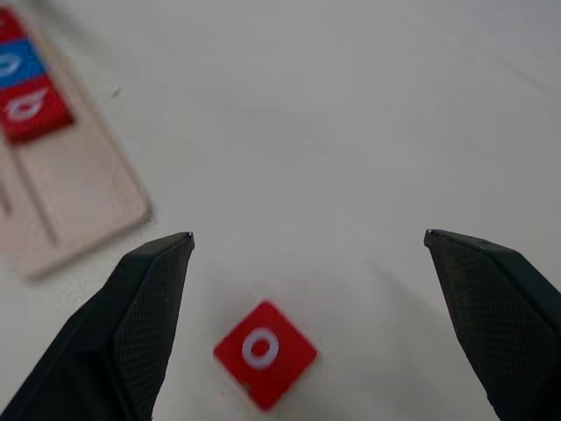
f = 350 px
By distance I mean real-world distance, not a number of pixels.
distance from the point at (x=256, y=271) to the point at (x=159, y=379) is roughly 9.1 centimeters
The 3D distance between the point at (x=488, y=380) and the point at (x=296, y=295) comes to 9.5 centimeters.
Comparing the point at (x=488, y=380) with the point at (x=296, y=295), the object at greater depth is the point at (x=296, y=295).
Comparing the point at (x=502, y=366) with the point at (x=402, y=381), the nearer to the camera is the point at (x=502, y=366).
